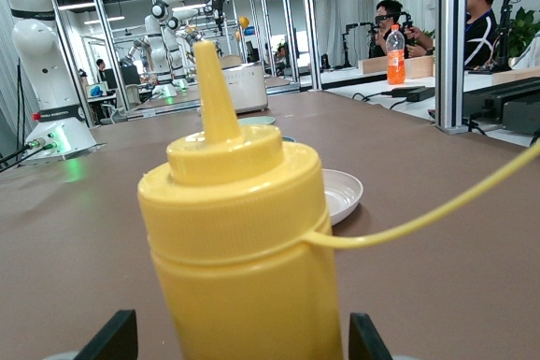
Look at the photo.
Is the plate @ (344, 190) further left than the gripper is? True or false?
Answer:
false
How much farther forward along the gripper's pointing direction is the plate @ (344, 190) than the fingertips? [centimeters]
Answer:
32.6 centimeters from the fingertips.
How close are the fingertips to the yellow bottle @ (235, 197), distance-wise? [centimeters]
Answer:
Estimated at 9.2 centimeters.
